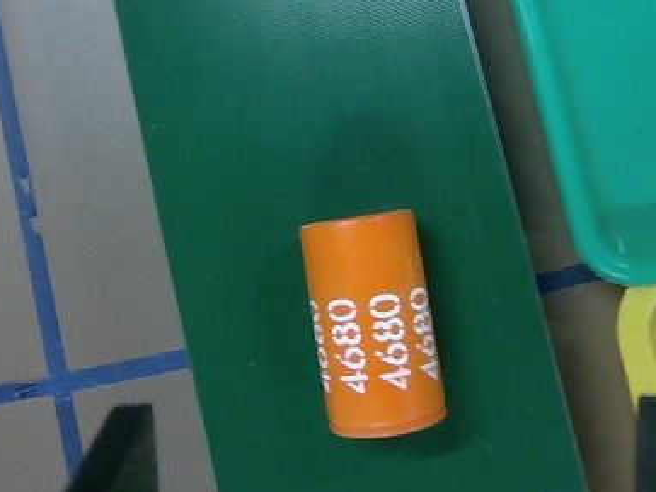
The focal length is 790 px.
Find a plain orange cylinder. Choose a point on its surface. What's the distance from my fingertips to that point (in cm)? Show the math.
Where the fingertips would meet: pixel (390, 419), depth ≈ 16.0 cm
Plain orange cylinder: pixel (365, 266), depth ≈ 30.2 cm
Ahead = object depth - fingertip depth = 30.2 - 16.0 = 14.2 cm
Right of the fingertips ≈ 0.1 cm
Down from the fingertips ≈ -0.7 cm
Total distance = √(ahead² + right² + down²) = √(14.2² + 0.1² + (-0.7)²) = 14.2 cm
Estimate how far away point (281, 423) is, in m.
0.33
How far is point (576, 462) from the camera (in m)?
0.32
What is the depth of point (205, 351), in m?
0.34
